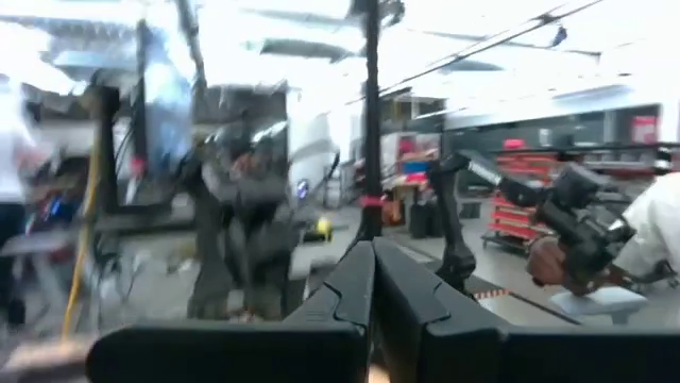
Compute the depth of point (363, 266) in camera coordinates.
3.2 in

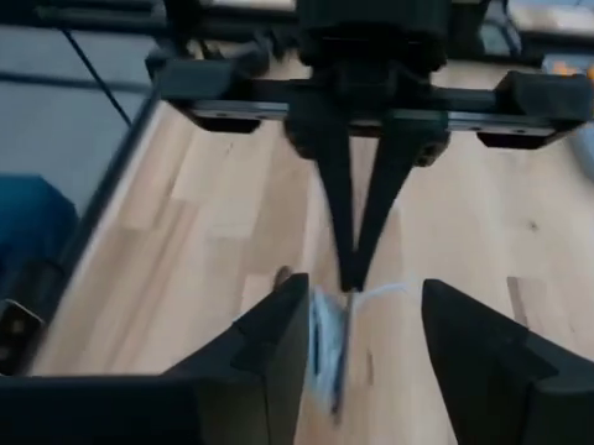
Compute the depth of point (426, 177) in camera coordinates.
15.8 in

